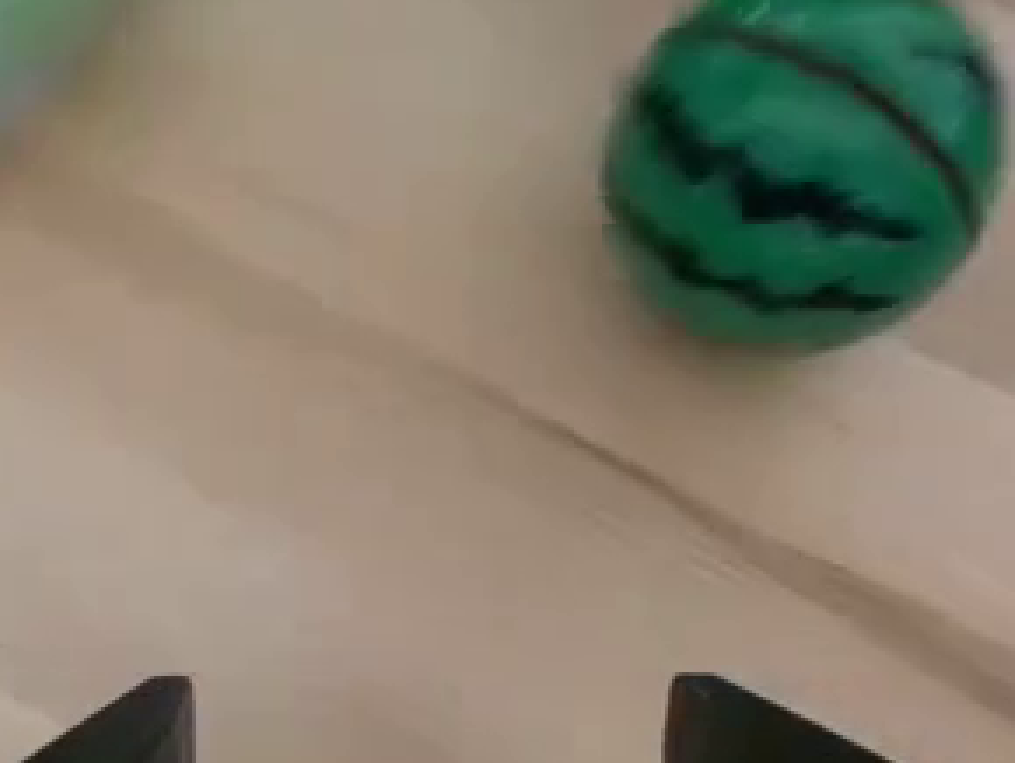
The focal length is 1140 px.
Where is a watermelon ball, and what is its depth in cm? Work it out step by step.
Position in the image: (803, 152)
Endpoints: (607, 152), (1002, 152)
Span in the image = 1002 − 607 = 395 px
Actual span ≈ 5.4 cm
Distance from the camera = focal length × actual span / span in the image = 1140 × 5.4 / 395 = 15.6 cm
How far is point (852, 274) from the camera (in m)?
0.158
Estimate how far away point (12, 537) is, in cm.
20.4
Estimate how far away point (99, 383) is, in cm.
20.9
